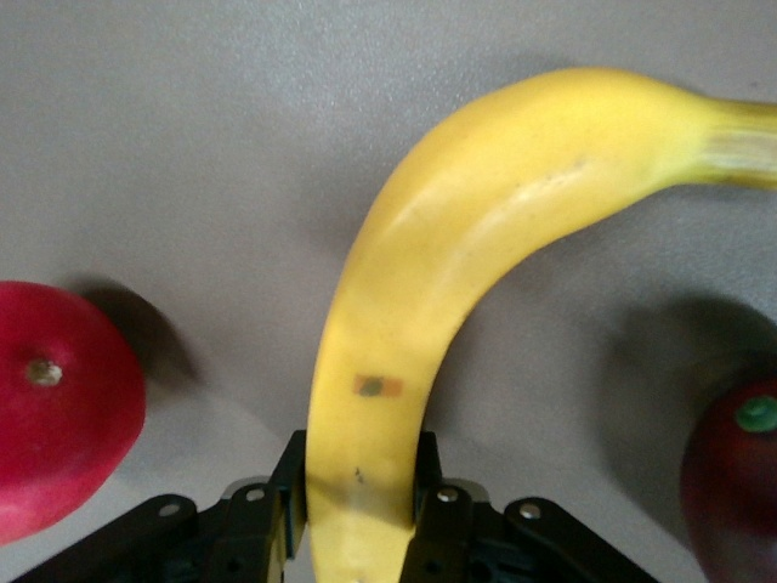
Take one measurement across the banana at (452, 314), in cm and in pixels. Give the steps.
Real span ≈ 12.7 cm
Opposite edges: (306, 466), (673, 86)
Span in pixels = √((673 − 306)² + (466 − 86)²) = 528 px
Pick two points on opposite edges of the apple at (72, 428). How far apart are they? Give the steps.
Real span ≈ 6.5 cm
Opposite edges: (72, 294), (72, 511)
Span in pixels = 511 − 294 = 217 px
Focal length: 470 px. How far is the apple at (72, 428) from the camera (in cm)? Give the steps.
Distance = focal length × real span / span in pixels = 470 × 6.5 / 217 = 14.1 cm
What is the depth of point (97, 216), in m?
0.160
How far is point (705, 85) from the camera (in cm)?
11.8
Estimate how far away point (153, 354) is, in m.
0.172
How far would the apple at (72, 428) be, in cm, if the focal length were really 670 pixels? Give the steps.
Distance = focal length × real span / span in pixels = 670 × 6.5 / 217 = 20.1 cm
